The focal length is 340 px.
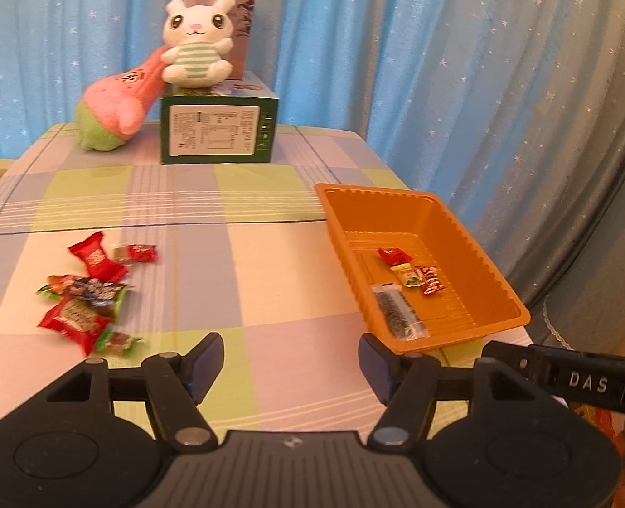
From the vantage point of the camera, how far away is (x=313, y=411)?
286 mm

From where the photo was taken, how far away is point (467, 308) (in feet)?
1.407

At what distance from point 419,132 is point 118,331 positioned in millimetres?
909

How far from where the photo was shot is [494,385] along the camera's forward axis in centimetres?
8.1

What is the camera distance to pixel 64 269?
329 millimetres

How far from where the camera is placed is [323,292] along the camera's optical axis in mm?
404

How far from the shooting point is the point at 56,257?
338 millimetres

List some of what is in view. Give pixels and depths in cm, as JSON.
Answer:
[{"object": "white plush rabbit", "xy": [196, 45], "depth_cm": 46.4}, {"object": "bench", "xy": [255, 260], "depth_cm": 41.9}, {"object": "green printed box", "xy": [217, 132], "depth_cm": 54.2}, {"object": "pink-and-green plush", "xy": [118, 106], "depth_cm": 49.4}, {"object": "red-and-white twisted candy", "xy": [430, 281], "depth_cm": 43.2}, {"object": "red wrapped candy", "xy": [394, 255], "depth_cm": 45.4}]

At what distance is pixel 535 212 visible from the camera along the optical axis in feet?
3.247

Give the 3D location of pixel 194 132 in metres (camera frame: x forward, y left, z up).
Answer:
(0.527, 0.198, 0.208)

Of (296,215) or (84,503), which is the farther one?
(296,215)

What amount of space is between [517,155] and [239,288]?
102.8 centimetres

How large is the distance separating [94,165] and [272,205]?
0.334 m

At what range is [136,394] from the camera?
3.17 inches

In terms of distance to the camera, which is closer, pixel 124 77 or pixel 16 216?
pixel 16 216

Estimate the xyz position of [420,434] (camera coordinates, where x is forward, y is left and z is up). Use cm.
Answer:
(6.3, -2.4, -3.9)

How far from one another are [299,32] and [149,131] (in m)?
0.454

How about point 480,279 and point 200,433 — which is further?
point 480,279
